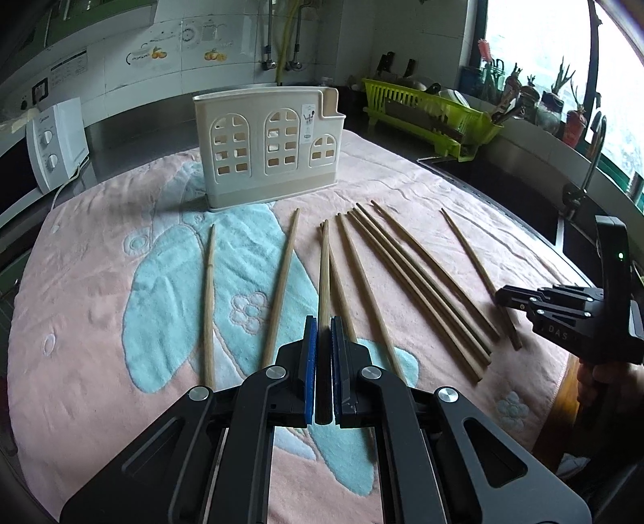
[request] Work out which of the spot at pixel (297, 458) and the spot at pixel (345, 150) is closer to the camera.
[1] the spot at pixel (345, 150)
[2] the spot at pixel (297, 458)
[reply] [2] the spot at pixel (297, 458)
[request] What's the camera depth reading for the spot at pixel (297, 298)?
[1] 8 inches
[2] 18 inches
[reply] [1] 8 inches
[request] depth of the spot at pixel (354, 141)
[1] 12 inches
[2] 22 inches
[reply] [2] 22 inches
